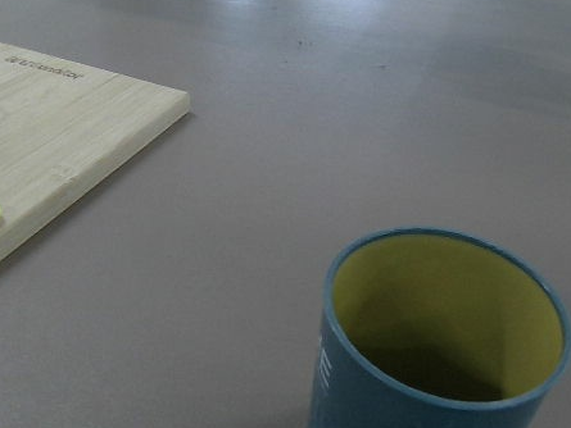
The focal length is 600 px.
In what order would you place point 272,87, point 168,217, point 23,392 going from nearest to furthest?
point 23,392 → point 168,217 → point 272,87

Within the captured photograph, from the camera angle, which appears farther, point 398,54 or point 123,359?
point 398,54

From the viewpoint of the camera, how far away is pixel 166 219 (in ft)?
1.239

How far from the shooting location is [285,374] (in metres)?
0.284

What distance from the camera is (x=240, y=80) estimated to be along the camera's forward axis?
557 millimetres

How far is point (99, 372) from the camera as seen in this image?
27.9cm

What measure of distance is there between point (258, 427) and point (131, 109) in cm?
28.2

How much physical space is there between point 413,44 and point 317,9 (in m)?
0.140

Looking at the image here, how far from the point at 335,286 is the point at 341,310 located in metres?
0.022

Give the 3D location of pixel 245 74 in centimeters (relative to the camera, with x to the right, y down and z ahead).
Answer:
(-3.7, -13.0, 56.7)

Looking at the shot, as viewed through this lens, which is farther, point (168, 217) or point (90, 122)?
point (90, 122)

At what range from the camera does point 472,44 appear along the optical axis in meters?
0.691

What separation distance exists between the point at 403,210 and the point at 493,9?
534 millimetres

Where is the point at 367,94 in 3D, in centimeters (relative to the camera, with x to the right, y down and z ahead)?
(7.6, -11.1, 55.5)

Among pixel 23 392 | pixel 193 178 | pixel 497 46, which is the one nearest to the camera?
pixel 23 392

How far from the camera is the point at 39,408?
261mm

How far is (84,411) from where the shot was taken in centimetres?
26.1

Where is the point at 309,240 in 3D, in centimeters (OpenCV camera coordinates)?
(1.5, 1.6, 37.1)

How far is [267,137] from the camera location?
18.59 inches

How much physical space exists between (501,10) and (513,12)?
0.018 metres

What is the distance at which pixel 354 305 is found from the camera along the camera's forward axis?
233 millimetres

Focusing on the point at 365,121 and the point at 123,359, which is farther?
the point at 365,121

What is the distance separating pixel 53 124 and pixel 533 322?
0.349 m
